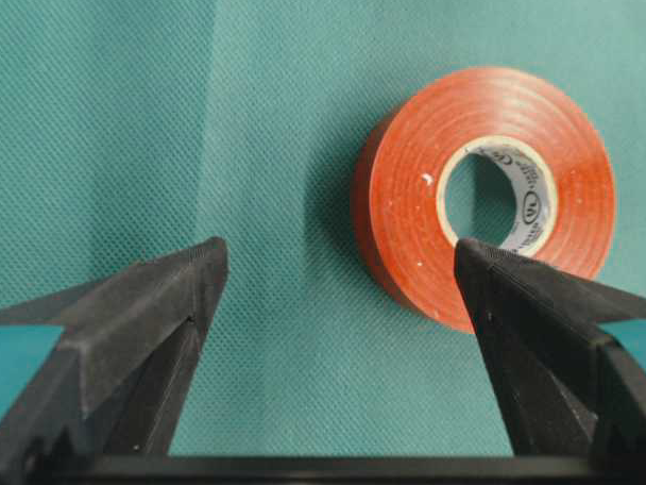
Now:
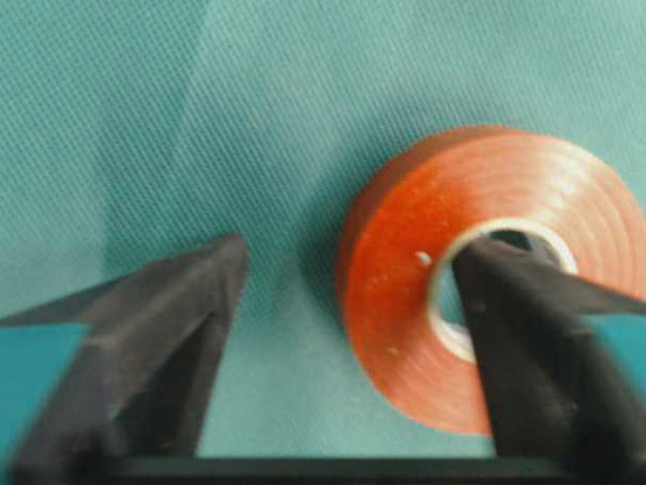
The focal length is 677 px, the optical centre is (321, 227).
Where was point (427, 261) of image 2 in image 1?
[430, 180]
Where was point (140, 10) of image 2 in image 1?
[163, 25]
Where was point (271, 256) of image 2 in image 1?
[296, 217]
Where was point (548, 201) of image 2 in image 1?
[514, 119]
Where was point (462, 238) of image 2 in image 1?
[452, 157]
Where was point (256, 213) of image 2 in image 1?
[277, 180]
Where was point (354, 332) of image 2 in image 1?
[380, 251]
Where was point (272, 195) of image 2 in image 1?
[288, 163]
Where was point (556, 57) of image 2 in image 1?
[490, 26]
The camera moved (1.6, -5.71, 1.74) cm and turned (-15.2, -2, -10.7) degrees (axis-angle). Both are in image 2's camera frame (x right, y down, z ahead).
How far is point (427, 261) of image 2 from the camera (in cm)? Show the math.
In image 1: (430, 180)
Lens distortion: small
With the camera's turn undone = (430, 180) rotated by (15.2, 2, 10.7) degrees = (485, 17)
Parallax in y = 17 - 261 = -244 px
Pixels from centre = 17 - 227 = -210 px
Depth = (focal length · move down - pixels from centre · move ahead) / parallax = (677 · (-5.71) - (-210) · 1.74) / (-244) = (-3865.67 - (-365.4)) / (-244) = -3500.27 / (-244) = 14.3 cm
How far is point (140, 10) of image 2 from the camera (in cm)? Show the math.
In image 1: (163, 25)
Lens distortion: small
With the camera's turn undone = (163, 25) rotated by (15.2, 2, 10.7) degrees = (232, -218)
Parallax in y = -218 - 10 = -228 px
Pixels from centre = -218 - 227 = -445 px
Depth = (focal length · move down - pixels from centre · move ahead) / parallax = (677 · (-5.71) - (-445) · 1.74) / (-228) = (-3865.67 - (-774.3)) / (-228) = -3091.37 / (-228) = 13.6 cm
